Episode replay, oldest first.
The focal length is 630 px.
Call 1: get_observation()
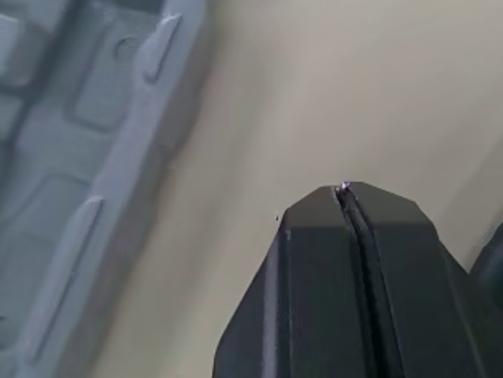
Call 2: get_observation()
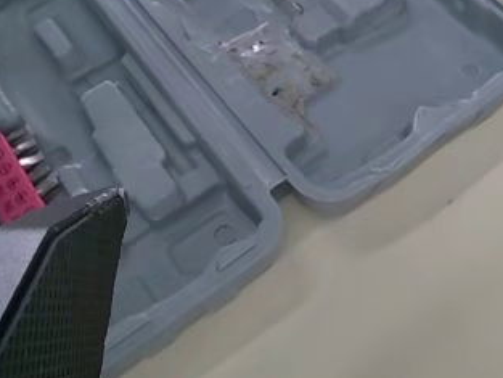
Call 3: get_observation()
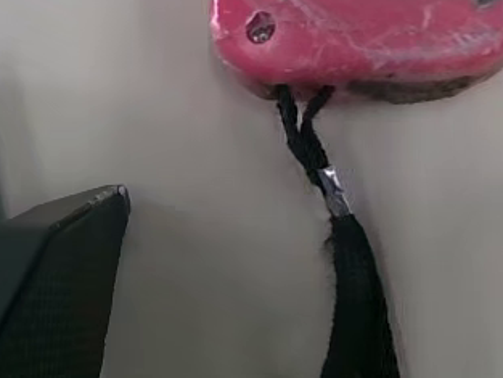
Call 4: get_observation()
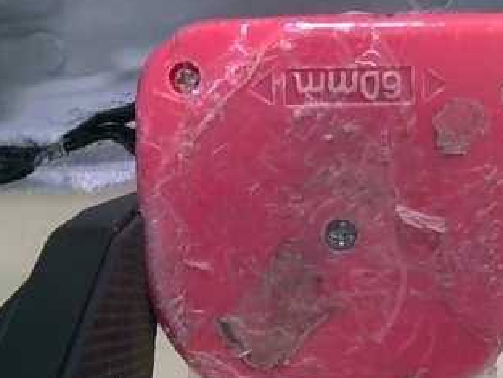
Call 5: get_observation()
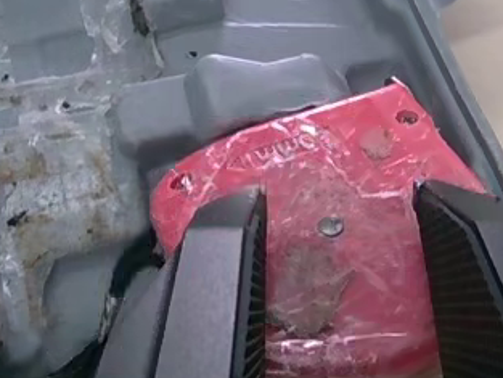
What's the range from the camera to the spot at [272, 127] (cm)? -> 12.2 cm
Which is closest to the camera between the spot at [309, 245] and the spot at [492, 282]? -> the spot at [492, 282]
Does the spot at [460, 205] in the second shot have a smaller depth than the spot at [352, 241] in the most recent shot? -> no
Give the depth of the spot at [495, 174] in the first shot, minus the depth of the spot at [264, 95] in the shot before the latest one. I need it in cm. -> 5.7 cm
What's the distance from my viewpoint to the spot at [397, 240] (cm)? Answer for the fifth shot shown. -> 10.6 cm
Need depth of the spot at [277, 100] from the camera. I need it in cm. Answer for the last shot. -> 13.4 cm
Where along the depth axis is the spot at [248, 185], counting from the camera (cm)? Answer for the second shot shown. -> 22.6 cm
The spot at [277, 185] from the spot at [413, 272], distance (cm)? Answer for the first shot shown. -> 7.9 cm
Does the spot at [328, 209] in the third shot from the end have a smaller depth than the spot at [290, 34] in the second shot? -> yes
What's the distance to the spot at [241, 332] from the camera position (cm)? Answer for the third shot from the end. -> 9.9 cm
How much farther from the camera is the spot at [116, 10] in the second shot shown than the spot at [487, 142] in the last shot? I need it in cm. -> 15.2 cm
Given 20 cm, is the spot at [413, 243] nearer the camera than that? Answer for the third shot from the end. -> yes
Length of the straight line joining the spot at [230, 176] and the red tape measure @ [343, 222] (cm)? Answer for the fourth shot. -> 1.7 cm
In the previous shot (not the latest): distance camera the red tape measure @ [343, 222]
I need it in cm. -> 8.7 cm
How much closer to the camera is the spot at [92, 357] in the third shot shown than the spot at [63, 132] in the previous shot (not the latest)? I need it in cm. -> 3.1 cm
